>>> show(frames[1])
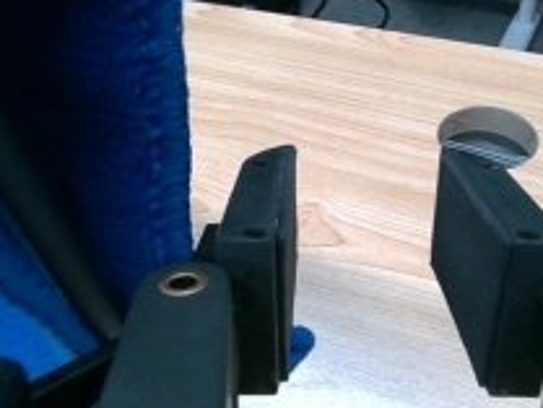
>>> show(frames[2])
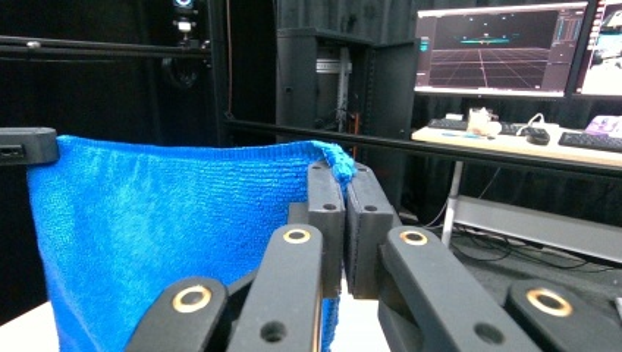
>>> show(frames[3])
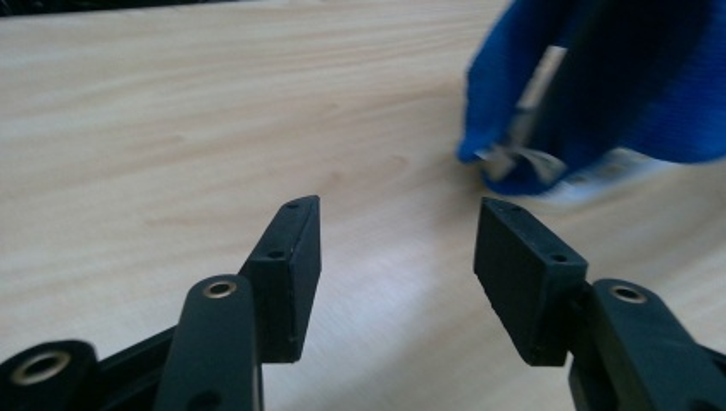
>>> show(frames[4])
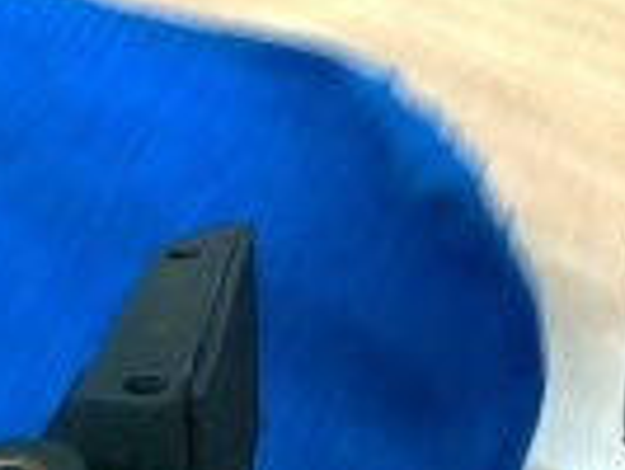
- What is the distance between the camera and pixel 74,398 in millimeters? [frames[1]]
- It's roughly 66 millimetres from the lens.
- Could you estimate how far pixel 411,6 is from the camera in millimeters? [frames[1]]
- About 1606 millimetres.
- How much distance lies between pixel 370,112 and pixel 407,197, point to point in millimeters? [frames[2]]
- It's about 619 millimetres.
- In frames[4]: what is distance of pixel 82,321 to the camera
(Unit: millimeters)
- It's about 136 millimetres away.
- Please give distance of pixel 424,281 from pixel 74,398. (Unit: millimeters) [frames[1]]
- They're about 181 millimetres apart.
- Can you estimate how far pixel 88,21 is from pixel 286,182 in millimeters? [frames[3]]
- approx 237 millimetres
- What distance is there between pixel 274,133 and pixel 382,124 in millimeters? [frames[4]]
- I get 16 millimetres.
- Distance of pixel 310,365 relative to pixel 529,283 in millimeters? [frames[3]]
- About 99 millimetres, straight-line.
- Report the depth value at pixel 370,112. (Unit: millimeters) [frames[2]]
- 2023 millimetres or so.
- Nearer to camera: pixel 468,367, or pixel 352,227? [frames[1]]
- pixel 468,367
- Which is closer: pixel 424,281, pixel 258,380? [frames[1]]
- pixel 258,380
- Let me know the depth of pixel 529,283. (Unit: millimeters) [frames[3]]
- Around 76 millimetres.
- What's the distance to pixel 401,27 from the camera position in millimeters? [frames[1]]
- Approximately 1538 millimetres.
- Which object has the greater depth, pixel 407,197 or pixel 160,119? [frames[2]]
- Pixel 407,197 is the farther one.
